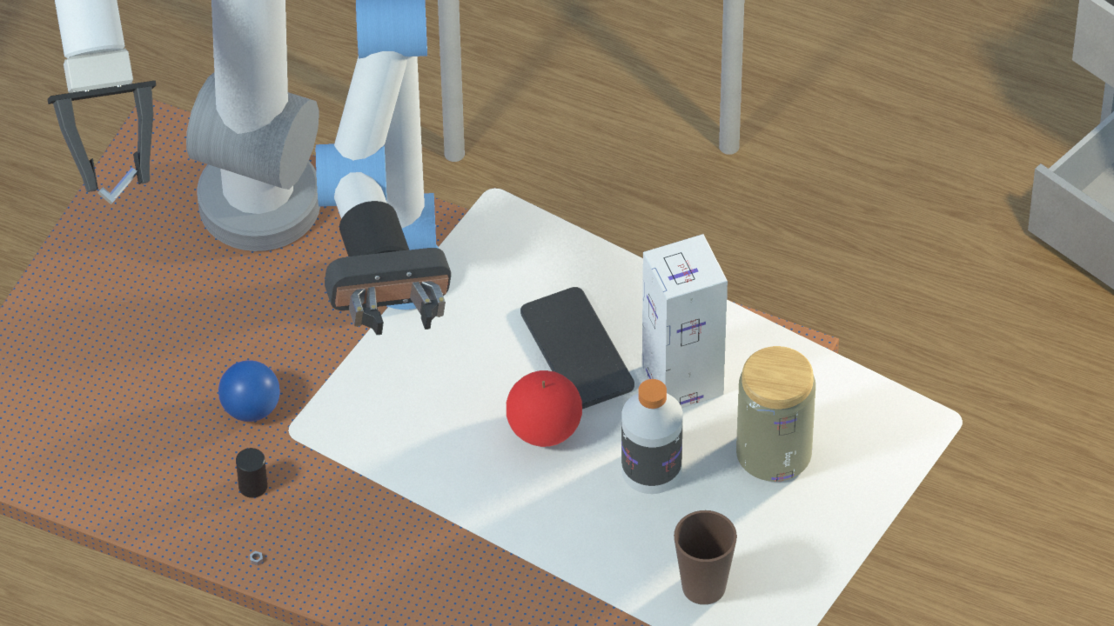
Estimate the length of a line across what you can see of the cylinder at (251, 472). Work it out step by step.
Physical size ≈ 5.6 cm
Edges: (249, 448), (254, 497)
Size in pixels = √((254 - 249)² + (497 - 448)²) = 49 px
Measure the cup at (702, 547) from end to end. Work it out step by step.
Physical size ≈ 10.1 cm
Edges: (691, 600), (711, 510)
Size in pixels = √((711 - 691)² + (600 - 510)²) = 92 px
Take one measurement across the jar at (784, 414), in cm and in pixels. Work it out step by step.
Physical size ≈ 8.1 cm
Edges: (737, 411), (814, 416)
Size in pixels = √((814 - 737)² + (416 - 411)²) = 77 px
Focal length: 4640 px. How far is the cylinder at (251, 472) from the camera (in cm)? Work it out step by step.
Depth = focal length × physical size / size in pixels = 4640 × 5.6 / 49 = 530.3 cm
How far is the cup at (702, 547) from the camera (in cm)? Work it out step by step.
Depth = focal length × physical size / size in pixels = 4640 × 10.1 / 92 = 509.4 cm
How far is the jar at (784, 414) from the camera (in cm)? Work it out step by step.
Depth = focal length × physical size / size in pixels = 4640 × 8.1 / 77 = 488.1 cm
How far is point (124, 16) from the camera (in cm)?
657.6
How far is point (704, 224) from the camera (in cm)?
633.3
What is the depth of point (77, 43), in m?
4.762
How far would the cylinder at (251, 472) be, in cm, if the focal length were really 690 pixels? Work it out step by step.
Depth = focal length × physical size / size in pixels = 690 × 5.6 / 49 = 78.9 cm
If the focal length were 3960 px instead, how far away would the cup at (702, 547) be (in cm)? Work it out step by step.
Depth = focal length × physical size / size in pixels = 3960 × 10.1 / 92 = 434.7 cm
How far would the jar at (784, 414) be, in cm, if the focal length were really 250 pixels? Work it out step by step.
Depth = focal length × physical size / size in pixels = 250 × 8.1 / 77 = 26.3 cm
